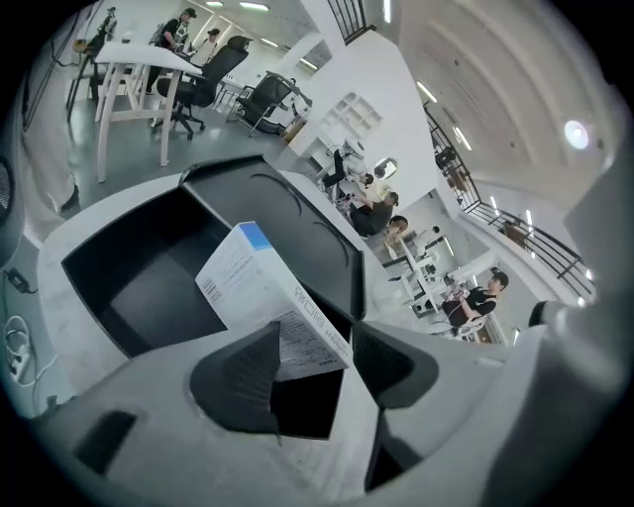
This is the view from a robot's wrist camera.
Along the camera's viewing axis, the spot at pixel (404,169) is two hundred ninety-five centimetres out.
From the camera's viewpoint, the farther of the spot at pixel (213,154) and the spot at pixel (383,139) is the spot at pixel (383,139).
From the viewpoint of this photo, the spot at pixel (445,202) is four hundred centimetres away.
The difference in camera distance, the spot at pixel (289,168) minus the spot at pixel (289,230), is two hundred twelve centimetres.
Along the camera's viewing axis, the spot at pixel (341,183) is three hundred forty-one centimetres out.
From the spot at pixel (404,169) to the spot at pixel (213,154) it is three hundred sixty-seven centimetres.
